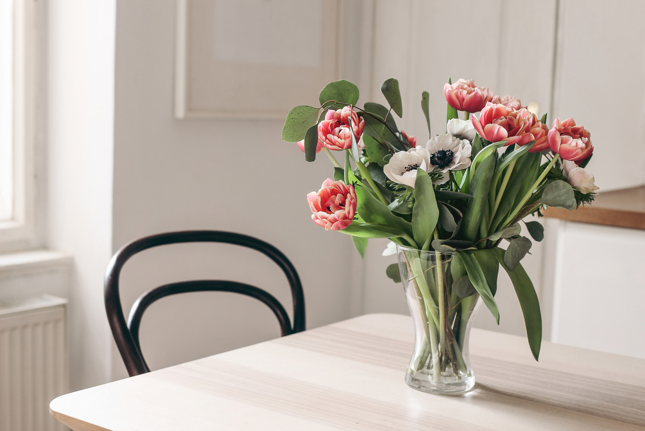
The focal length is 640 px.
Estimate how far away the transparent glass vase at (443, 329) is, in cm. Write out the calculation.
Edges: (438, 251), (446, 394)
Physical size ≈ 19.1 cm
Apparent size = sqrt((446 - 438)^2 + (394 - 251)^2) = 143 px
Depth = focal length * physical size / apparent size = 640 * 19.1 / 143 = 85.5 cm
